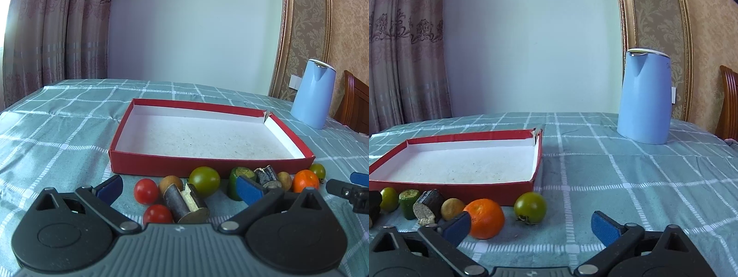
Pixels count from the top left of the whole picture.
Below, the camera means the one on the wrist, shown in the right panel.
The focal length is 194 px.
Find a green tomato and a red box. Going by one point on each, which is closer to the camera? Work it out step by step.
Green tomato: pixel (530, 208), depth ≈ 19.5 cm
Red box: pixel (450, 185), depth ≈ 21.7 cm
Depths: 19.5 < 21.7
Answer: green tomato
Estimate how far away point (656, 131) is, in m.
0.395
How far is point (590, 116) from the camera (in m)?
0.633
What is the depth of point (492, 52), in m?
1.106
